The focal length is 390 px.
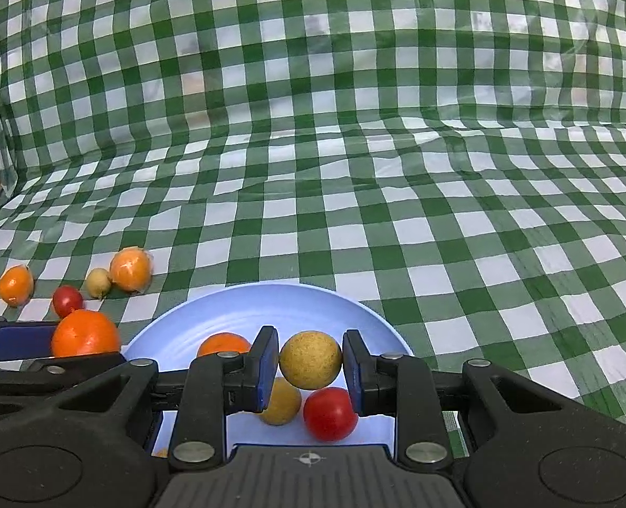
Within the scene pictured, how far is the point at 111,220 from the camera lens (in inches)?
16.40

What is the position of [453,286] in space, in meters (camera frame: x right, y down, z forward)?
(0.115, 0.027, 0.307)

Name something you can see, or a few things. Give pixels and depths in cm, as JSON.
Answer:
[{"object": "yellow-brown round fruit", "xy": [310, 360], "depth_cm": 12.6}, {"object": "plate", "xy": [272, 309], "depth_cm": 28.6}]

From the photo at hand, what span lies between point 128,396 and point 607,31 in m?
0.782

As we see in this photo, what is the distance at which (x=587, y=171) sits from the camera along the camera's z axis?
426 mm

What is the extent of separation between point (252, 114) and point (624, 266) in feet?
1.670

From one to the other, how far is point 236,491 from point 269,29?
21.98 inches

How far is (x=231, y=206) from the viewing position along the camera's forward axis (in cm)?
41.3

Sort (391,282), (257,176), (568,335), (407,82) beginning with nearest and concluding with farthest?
(568,335)
(391,282)
(257,176)
(407,82)

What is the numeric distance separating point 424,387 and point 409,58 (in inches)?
21.13

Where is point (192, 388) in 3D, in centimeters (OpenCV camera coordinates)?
(-2.6, 2.9, 8.0)

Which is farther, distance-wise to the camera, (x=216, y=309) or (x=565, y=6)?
(x=565, y=6)

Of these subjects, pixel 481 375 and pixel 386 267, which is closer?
pixel 481 375

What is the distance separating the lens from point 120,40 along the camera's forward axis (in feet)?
1.514

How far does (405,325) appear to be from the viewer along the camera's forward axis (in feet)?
0.931

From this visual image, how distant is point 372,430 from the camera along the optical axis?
0.694 feet

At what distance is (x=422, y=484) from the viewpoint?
0.050 m

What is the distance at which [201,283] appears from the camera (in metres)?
0.332
